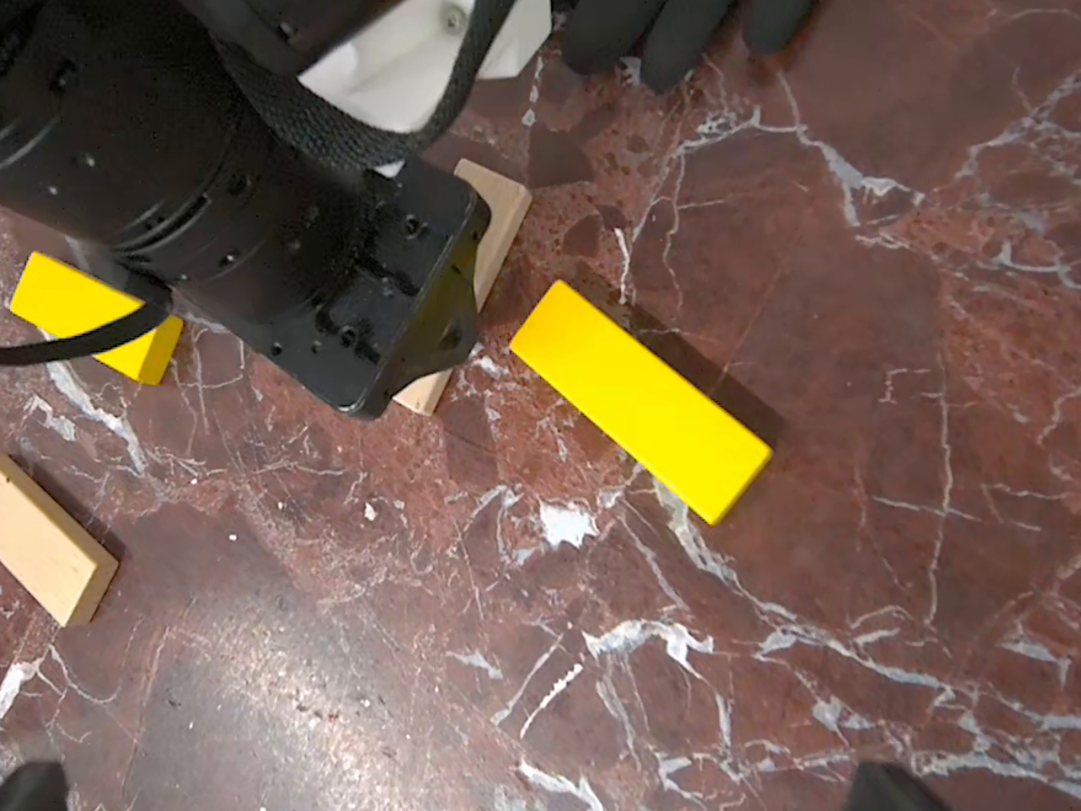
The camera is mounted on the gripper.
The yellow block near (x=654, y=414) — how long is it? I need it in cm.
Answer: Around 9.0 cm long.
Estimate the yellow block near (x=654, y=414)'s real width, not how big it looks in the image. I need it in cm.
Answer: Best guess: 2.9 cm.
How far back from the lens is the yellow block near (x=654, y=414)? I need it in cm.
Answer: 27.8 cm.
